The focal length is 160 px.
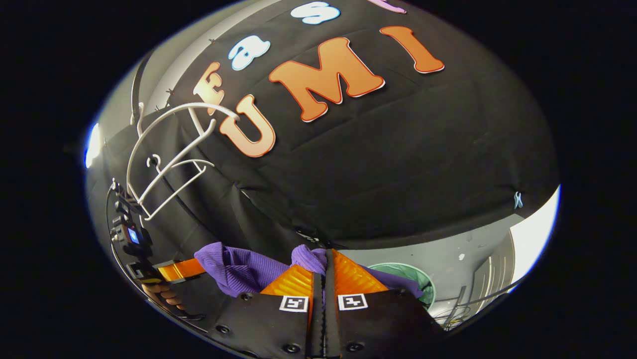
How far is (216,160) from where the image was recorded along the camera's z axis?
32.01 inches

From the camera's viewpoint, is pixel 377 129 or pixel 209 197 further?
pixel 209 197

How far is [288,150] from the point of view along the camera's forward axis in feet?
2.28

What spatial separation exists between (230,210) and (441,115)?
1243 mm

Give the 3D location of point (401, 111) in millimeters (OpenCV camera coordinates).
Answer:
(298, -295, 468)

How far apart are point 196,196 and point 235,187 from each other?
0.33m

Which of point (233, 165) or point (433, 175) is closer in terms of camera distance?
point (433, 175)

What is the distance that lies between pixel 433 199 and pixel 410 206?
0.13 meters

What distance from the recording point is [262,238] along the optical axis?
951 mm

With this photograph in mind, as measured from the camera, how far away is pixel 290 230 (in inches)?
39.36

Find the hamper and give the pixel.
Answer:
(420, 281)

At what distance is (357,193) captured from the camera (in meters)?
0.73

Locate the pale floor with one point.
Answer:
(463,249)

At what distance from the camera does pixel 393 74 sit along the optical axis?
0.39m

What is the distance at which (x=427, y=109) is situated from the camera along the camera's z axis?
42.5 cm

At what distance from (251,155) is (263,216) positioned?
457 mm

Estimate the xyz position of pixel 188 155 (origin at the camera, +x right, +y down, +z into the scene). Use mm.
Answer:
(-855, -206, 758)

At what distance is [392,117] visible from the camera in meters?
0.49

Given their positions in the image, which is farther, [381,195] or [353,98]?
[381,195]
